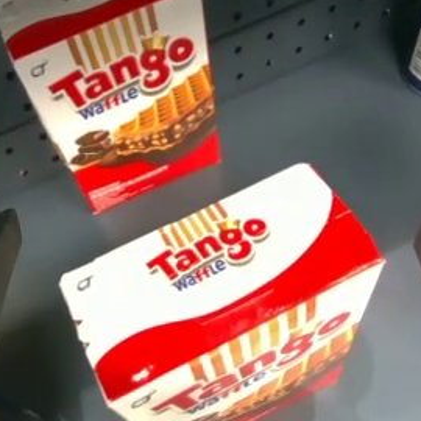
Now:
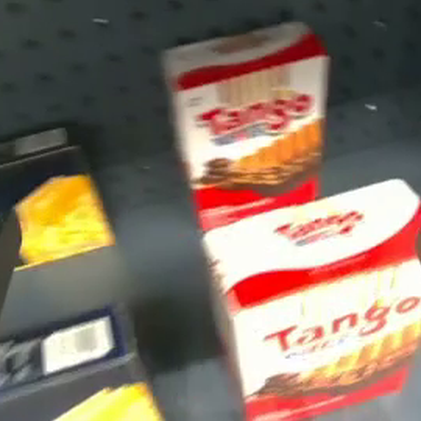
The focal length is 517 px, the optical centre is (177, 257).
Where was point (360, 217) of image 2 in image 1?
[262, 228]
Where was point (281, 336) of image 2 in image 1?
[180, 398]
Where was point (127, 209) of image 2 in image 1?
[1, 200]
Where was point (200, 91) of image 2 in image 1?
[43, 54]
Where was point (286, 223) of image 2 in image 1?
[163, 250]
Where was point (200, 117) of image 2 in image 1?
[54, 87]
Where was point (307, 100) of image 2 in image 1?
[186, 45]
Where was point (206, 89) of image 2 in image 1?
[52, 51]
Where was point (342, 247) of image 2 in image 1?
[238, 281]
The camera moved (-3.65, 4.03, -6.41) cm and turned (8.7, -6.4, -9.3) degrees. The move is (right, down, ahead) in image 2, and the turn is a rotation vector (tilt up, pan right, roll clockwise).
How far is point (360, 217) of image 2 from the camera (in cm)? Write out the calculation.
Match in image 1: (262, 228)
Lens distortion: small
Corrected for the turn = (262, 228) rotated by (-8.7, 6.4, 9.3) degrees = (320, 326)
Shift in y = 326 − 217 = 109 px
Pixels from centre = 326 − 257 = 69 px
Depth = (focal length × move down − pixels from centre × move ahead) / shift = (517 × 4.03 − 69 × (-6.41)) / 109 = (2083.51 − (-442.29)) / 109 = 2525.8 / 109 = 23.2 cm
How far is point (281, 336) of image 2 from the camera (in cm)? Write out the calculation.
Match in image 1: (180, 398)
Lens distortion: small
Corrected for the turn = (180, 398) rotated by (-8.7, 6.4, 9.3) degrees = (209, 491)
Shift in y = 491 − 336 = 155 px
Pixels from centre = 491 − 257 = 234 px
Depth = (focal length × move down − pixels from centre × move ahead) / shift = (517 × 4.03 − 234 × (-6.41)) / 155 = (2083.51 − (-1499.94)) / 155 = 3583.45 / 155 = 23.1 cm
